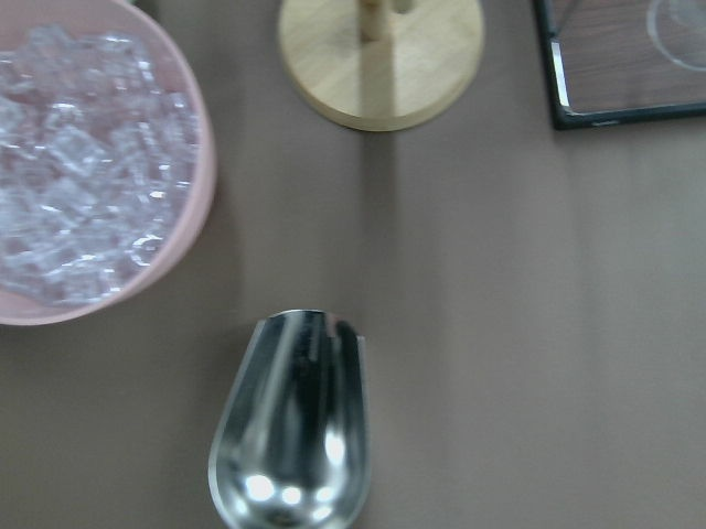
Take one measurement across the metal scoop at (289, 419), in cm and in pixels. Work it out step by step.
True size ~ 9.1 cm
Opposite edges: (221, 419), (365, 419)
Apparent size = 365 - 221 = 144 px
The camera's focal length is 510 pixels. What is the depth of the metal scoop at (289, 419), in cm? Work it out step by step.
Depth = focal length * true size / apparent size = 510 * 9.1 / 144 = 32.2 cm
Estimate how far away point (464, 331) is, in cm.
35.3
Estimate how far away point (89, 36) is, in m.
0.322
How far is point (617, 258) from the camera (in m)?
0.352
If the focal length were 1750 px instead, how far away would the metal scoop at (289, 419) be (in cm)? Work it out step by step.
Depth = focal length * true size / apparent size = 1750 * 9.1 / 144 = 110.6 cm
